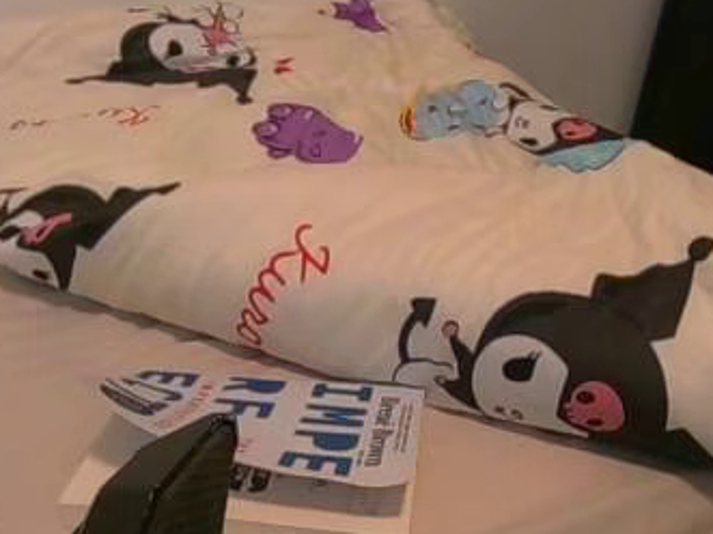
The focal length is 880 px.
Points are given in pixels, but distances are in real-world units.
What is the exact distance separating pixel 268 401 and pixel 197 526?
0.49 metres

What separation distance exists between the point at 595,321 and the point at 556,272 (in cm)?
4.7

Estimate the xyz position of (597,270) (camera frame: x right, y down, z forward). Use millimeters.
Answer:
(163, 3, 575)

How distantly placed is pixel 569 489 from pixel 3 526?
336 mm

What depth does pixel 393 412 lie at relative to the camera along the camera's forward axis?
56.2cm

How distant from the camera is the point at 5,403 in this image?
0.60 meters

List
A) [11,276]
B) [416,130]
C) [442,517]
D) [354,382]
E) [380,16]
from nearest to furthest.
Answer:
[442,517] → [354,382] → [11,276] → [416,130] → [380,16]

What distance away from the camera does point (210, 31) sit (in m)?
1.05

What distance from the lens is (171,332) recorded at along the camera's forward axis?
0.68 metres

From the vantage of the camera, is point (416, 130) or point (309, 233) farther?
point (416, 130)

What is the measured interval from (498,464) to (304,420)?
0.13 m

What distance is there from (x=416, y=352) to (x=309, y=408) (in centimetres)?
8.1

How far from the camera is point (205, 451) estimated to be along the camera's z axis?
0.315 ft

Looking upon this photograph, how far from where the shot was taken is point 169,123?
0.89 m

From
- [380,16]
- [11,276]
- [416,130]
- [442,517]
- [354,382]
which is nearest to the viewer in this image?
[442,517]

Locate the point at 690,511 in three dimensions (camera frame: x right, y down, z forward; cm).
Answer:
(21.8, 16.0, 54.3)

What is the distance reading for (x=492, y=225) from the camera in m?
0.62

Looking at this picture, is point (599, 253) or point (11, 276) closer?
point (599, 253)

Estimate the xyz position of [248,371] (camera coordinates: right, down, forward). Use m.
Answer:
(-0.076, 0.077, 0.632)

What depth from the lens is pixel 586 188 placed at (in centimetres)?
66.3

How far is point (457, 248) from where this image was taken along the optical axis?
59.8 centimetres

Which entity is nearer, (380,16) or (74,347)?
(74,347)

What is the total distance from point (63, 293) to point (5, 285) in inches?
1.97
